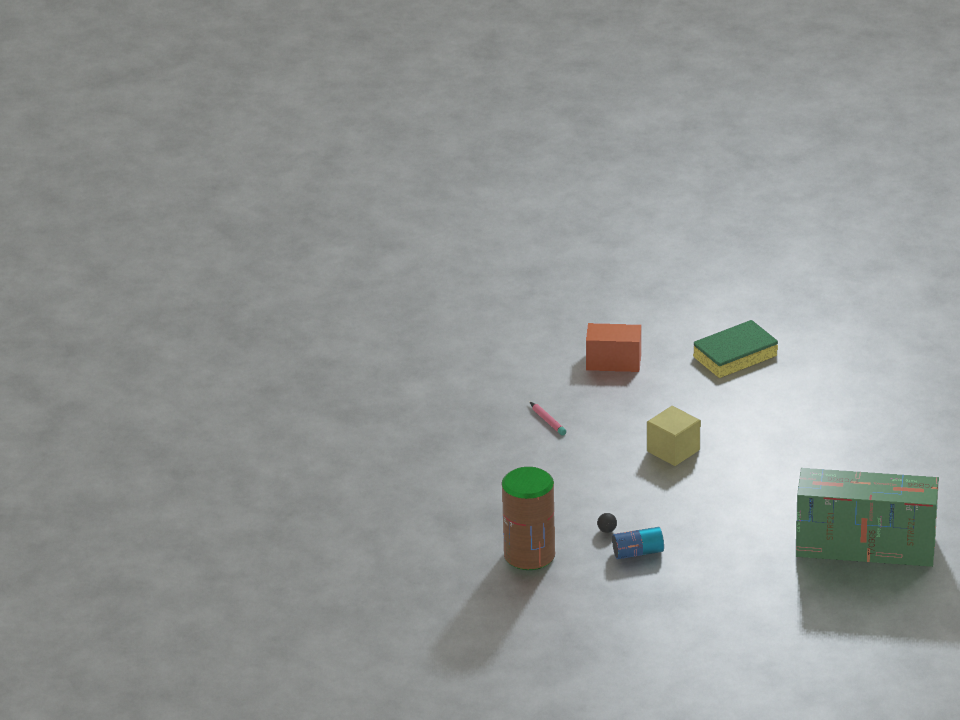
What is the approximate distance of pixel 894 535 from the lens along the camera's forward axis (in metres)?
4.599

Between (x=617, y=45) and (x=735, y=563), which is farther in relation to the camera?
(x=617, y=45)

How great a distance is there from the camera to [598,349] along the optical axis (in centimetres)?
498.0

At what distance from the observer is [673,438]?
4.786m

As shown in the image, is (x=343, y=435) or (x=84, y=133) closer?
(x=343, y=435)

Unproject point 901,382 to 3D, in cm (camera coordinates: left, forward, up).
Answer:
(-57.5, 495.6, -3.1)

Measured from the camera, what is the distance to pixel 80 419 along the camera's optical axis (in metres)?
4.938

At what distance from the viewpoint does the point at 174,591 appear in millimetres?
4620

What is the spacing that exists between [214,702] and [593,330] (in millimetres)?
866

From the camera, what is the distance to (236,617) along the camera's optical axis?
4.573 m

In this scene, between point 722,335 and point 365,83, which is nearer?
point 722,335

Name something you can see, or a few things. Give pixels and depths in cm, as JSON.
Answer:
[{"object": "ball", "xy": [607, 522], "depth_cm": 467.9}, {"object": "pen", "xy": [548, 418], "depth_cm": 489.4}]

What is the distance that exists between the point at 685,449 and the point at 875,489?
0.320 metres

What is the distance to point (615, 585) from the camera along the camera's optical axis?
15.109 feet

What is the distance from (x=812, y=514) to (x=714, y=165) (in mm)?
969

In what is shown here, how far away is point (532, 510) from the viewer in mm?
4577

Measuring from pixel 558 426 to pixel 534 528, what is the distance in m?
0.311

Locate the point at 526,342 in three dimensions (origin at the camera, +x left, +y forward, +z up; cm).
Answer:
(-6.5, 506.2, 2.4)
